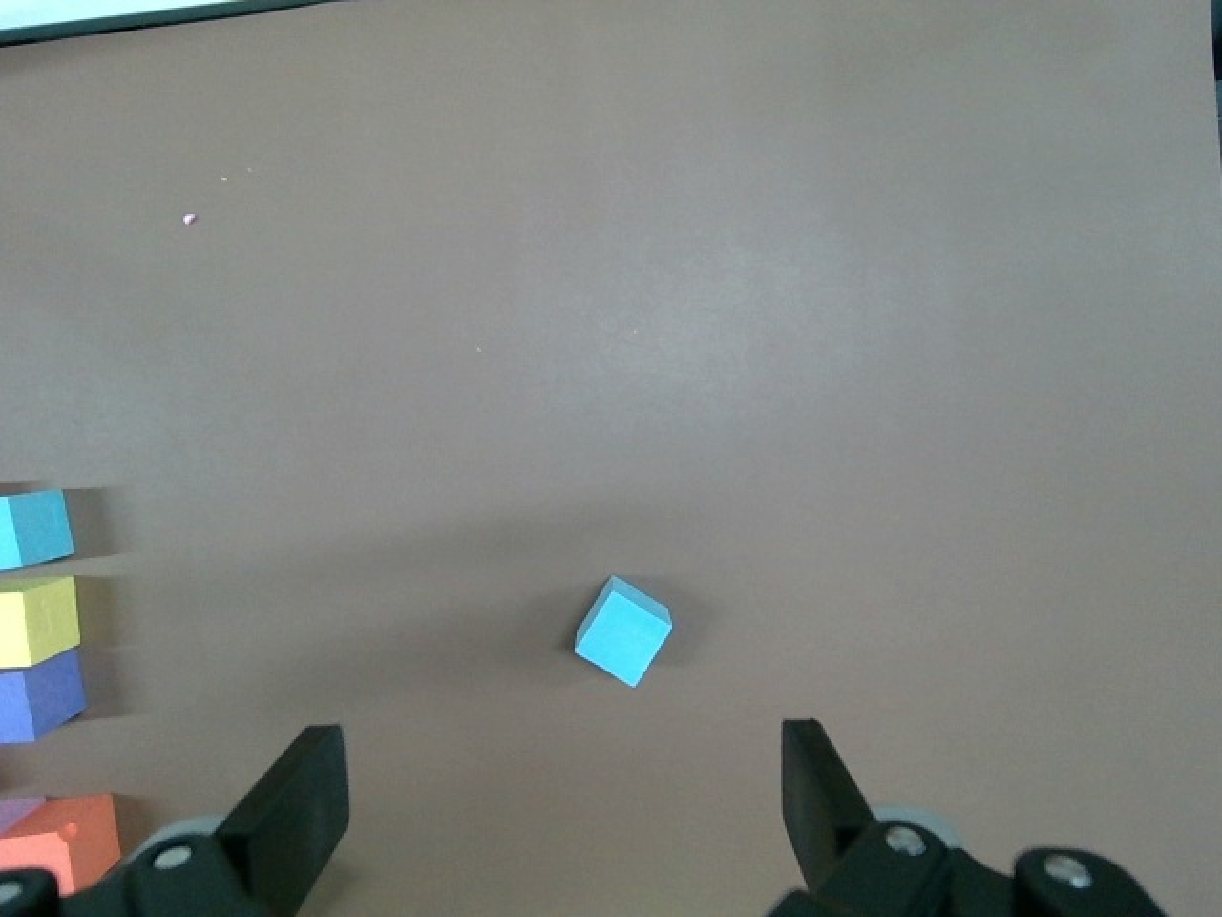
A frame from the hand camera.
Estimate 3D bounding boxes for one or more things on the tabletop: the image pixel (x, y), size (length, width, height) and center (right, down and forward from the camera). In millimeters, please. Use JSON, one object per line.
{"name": "light blue cube", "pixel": [625, 629], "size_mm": [67, 64, 57], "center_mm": [9, 142, 634]}

